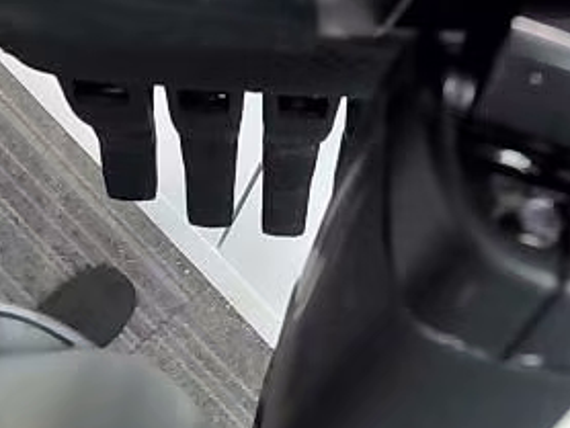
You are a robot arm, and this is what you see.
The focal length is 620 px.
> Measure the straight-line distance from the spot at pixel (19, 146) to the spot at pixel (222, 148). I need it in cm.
approx. 57.8 centimetres
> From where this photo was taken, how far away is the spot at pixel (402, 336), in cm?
approx. 6.1 centimetres
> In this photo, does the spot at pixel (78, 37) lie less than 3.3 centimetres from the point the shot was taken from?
no
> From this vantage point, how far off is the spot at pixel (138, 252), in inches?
approx. 25.7 inches
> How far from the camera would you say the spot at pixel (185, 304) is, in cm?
approx. 65.2 centimetres
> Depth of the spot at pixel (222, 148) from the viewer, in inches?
approx. 5.2 inches
